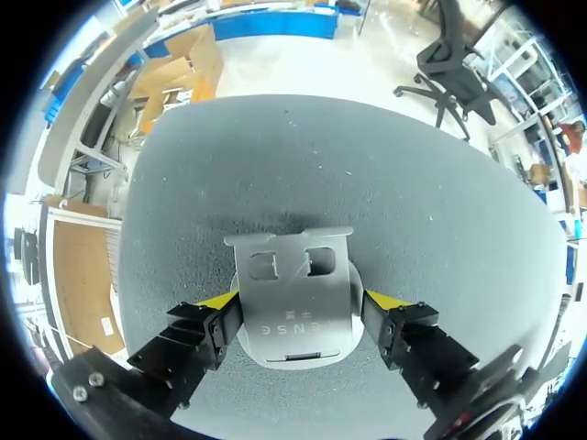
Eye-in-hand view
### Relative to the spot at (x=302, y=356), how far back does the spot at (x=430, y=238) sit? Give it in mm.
approximately 29 millimeters

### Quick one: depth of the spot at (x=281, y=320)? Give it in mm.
approximately 92 millimeters

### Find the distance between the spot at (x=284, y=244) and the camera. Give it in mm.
approximately 97 millimeters

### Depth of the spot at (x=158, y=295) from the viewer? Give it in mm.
approximately 110 millimeters

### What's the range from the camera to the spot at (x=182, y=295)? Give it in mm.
approximately 111 millimeters

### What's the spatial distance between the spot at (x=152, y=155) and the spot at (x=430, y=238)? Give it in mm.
approximately 234 millimeters

